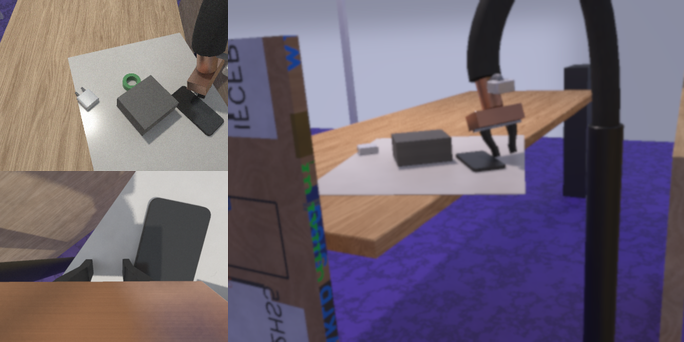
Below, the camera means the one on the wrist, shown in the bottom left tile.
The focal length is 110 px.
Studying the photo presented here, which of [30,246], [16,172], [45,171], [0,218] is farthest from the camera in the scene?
[30,246]

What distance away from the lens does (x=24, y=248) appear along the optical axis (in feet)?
1.984

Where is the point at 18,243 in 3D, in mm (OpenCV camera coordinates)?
(-464, -62, 543)

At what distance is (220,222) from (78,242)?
103.9 cm

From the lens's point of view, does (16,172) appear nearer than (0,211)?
Yes

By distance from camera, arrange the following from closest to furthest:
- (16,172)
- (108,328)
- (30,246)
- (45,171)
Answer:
1. (108,328)
2. (16,172)
3. (45,171)
4. (30,246)

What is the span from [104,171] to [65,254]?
79.9 centimetres

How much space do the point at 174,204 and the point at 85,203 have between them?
0.575 m

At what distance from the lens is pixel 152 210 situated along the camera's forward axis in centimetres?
12.7

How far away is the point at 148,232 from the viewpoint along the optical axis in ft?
0.420

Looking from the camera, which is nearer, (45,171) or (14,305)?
(14,305)

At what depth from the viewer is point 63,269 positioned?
0.624 metres

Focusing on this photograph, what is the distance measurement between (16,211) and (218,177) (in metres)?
0.531

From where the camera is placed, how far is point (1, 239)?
0.453 meters

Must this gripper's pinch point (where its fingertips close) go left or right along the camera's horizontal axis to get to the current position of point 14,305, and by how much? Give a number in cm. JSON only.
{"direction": "left", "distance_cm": 3.5}

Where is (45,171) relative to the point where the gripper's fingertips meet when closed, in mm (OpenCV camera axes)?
(-197, -267, 198)

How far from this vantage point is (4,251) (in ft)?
1.739

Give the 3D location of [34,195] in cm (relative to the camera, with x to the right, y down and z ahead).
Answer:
(-27.0, -20.6, 37.9)

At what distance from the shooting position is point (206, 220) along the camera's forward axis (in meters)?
0.124

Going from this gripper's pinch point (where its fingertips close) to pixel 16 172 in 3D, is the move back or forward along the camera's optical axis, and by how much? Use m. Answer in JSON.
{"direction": "forward", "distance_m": 0.156}

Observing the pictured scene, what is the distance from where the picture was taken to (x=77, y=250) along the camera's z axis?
3.477 feet

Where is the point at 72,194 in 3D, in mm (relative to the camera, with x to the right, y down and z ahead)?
(-182, -267, 484)

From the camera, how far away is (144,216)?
136mm

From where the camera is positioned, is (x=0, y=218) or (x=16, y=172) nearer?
(x=16, y=172)

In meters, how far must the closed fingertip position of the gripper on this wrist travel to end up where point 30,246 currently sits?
0.681

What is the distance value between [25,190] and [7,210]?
0.316 ft

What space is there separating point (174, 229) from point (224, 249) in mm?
65
